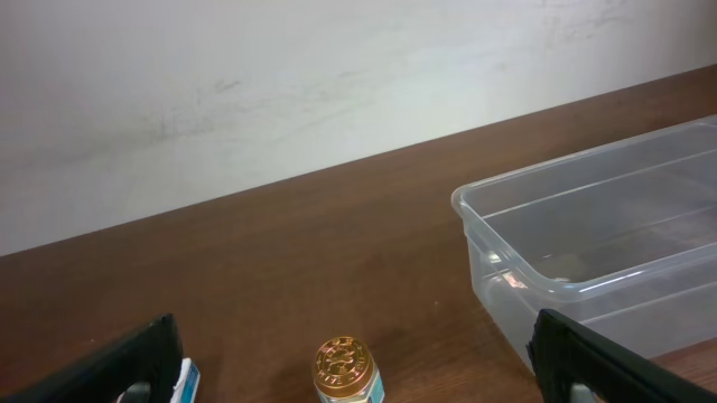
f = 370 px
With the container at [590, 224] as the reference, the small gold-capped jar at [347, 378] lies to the left in the picture.
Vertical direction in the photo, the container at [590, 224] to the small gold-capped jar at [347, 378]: down.
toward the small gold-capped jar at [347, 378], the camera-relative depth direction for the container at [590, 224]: closer
